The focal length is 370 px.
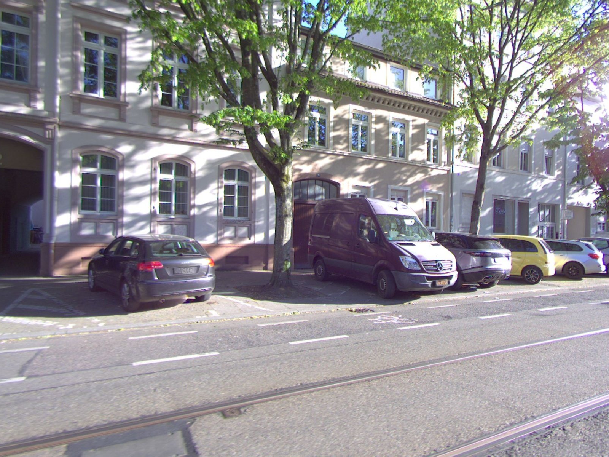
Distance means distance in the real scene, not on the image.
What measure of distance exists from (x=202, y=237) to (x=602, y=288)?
43.1 ft

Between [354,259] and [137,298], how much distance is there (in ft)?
18.4

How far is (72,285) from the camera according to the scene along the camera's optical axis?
10.1 metres

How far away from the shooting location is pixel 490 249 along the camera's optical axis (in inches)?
402

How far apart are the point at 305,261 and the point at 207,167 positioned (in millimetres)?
5266

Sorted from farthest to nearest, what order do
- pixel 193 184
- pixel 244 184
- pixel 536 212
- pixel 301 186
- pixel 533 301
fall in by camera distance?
pixel 536 212 > pixel 301 186 > pixel 244 184 > pixel 193 184 > pixel 533 301

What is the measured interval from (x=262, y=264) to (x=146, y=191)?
471 centimetres

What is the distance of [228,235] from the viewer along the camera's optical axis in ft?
45.8

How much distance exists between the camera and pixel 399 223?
11.3 m

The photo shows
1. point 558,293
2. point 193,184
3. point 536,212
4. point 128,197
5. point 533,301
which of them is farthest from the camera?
point 536,212

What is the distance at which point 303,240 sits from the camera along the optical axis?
1555 centimetres

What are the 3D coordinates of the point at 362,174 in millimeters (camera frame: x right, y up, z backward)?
(2565, 2276, -16498)

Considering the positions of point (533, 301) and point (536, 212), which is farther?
point (536, 212)

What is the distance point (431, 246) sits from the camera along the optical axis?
30.6 ft

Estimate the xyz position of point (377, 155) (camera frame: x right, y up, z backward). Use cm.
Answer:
(329, 315, -1681)

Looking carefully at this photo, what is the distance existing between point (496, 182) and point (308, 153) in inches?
465

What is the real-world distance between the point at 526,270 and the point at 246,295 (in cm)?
986

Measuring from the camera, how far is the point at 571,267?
46.8 ft

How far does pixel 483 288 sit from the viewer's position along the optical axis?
35.0ft

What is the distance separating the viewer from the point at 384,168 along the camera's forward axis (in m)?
17.0

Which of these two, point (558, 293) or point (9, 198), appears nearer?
point (558, 293)

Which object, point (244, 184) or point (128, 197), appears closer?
point (128, 197)

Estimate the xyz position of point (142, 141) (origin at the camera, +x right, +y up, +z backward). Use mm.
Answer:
(-5333, 2753, -12681)
